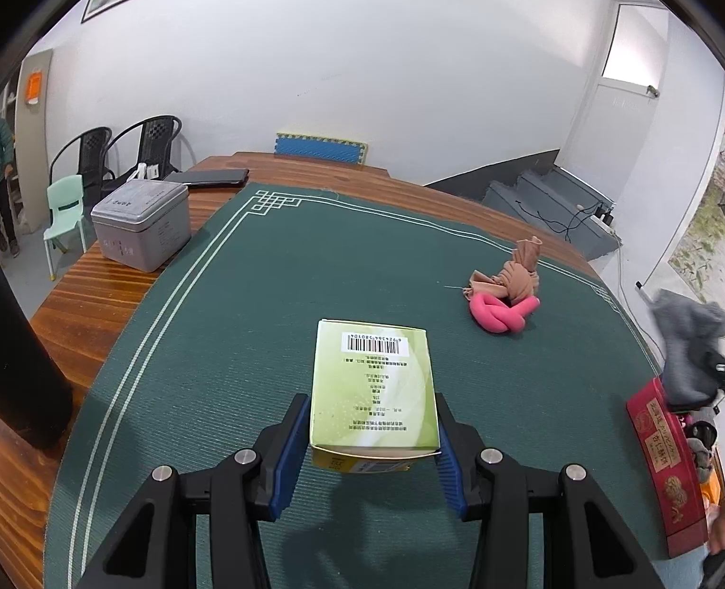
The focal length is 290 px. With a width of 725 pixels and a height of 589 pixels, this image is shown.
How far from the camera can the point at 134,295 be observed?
0.214 m

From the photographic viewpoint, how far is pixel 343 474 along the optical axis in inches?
5.77

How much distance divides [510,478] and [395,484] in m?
0.111

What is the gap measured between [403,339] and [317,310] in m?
0.144

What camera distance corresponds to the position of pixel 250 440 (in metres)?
0.150

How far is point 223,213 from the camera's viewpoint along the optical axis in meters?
0.344

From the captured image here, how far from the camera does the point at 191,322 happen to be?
20.5cm

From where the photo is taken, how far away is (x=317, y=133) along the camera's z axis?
1673 millimetres

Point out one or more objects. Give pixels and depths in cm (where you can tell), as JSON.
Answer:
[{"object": "tan knotted stocking", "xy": [519, 270], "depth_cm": 30.0}, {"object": "grey tin box", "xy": [141, 225], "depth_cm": 20.9}, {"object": "pink knotted sock", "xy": [500, 313], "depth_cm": 27.0}, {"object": "light green carton", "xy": [374, 384], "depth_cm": 9.9}, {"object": "bare wooden table", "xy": [103, 299]}, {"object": "red container", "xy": [662, 465]}]

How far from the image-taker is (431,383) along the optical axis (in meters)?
0.103

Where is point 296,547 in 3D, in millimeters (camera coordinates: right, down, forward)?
(-36, 130, 107)

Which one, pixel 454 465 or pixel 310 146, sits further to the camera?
pixel 310 146

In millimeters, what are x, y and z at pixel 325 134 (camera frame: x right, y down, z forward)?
(-243, -1046, 1682)

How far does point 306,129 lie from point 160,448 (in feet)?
6.333

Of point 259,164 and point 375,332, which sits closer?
point 375,332

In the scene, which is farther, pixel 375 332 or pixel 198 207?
pixel 198 207

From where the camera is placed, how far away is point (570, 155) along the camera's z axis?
160.4cm

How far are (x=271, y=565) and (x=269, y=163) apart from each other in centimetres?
62.7
